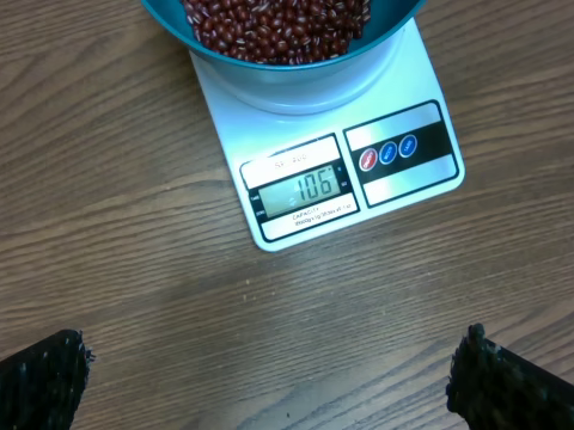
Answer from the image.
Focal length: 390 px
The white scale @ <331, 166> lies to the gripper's right.
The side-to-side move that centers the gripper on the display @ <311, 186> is 1in to the right.
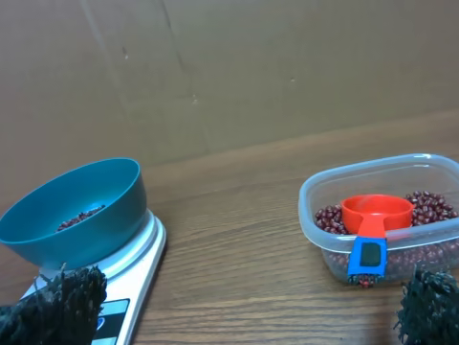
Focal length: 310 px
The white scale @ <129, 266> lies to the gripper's left.
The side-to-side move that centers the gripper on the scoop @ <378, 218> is 4in to the right.
